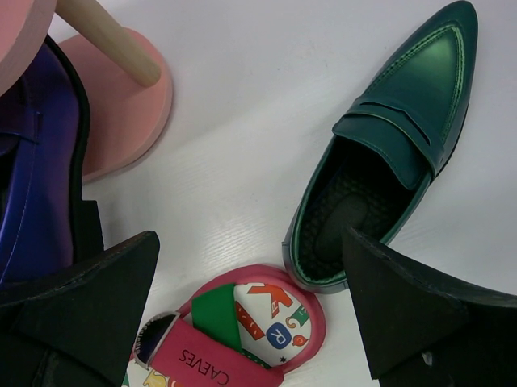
Suppose each object is pasted where the other one was. Is the glossy green loafer at (393, 141) now to the right or left of the glossy purple loafer at (51, 231)?

Left

Suppose I mirror this picture across its horizontal axis. Would the glossy purple loafer at (51, 231) then appear on the right or left?

Left

